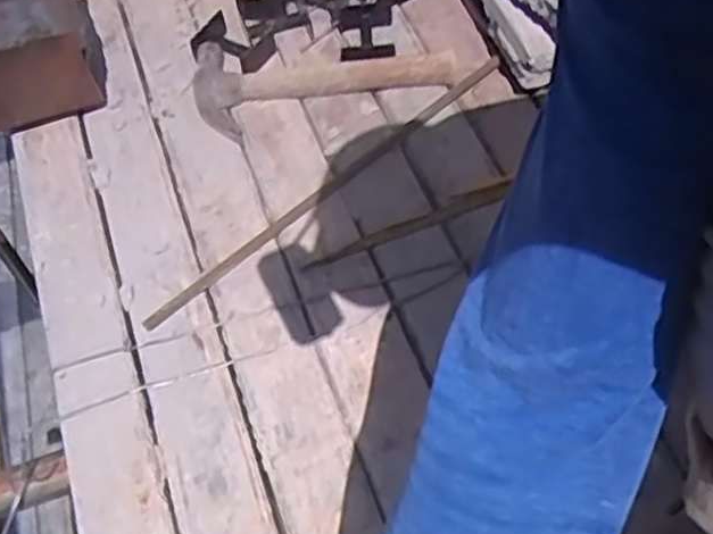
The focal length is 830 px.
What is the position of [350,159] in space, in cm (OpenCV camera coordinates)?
(-0.6, -11.5, 89.1)

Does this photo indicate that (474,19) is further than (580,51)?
Yes

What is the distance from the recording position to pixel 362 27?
0.997 metres

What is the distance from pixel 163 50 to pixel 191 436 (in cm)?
51.6

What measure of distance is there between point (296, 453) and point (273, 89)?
1.432ft

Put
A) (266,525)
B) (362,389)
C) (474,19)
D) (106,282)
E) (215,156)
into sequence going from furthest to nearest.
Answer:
(474,19) → (215,156) → (106,282) → (362,389) → (266,525)

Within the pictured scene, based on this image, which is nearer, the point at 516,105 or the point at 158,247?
the point at 158,247

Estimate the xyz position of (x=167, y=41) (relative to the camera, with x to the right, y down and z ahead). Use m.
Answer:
(-0.235, -0.280, 1.027)

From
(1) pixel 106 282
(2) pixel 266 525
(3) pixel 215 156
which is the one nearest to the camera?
(2) pixel 266 525

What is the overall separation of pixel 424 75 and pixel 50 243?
17.65 inches

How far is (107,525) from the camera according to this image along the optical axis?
26.84 inches

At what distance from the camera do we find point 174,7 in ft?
3.486

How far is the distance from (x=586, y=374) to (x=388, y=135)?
0.604 meters

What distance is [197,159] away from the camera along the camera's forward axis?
2.980ft

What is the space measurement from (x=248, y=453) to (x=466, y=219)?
1.044ft

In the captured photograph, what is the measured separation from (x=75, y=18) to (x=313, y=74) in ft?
1.028

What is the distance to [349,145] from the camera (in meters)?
0.904

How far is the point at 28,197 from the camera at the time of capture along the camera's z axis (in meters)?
0.890

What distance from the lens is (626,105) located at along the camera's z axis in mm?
279

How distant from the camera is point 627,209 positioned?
294mm

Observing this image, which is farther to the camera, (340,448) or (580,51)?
(340,448)

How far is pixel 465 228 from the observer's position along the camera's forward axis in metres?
0.831

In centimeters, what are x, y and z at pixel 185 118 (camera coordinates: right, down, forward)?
(-19.6, -17.0, 94.7)
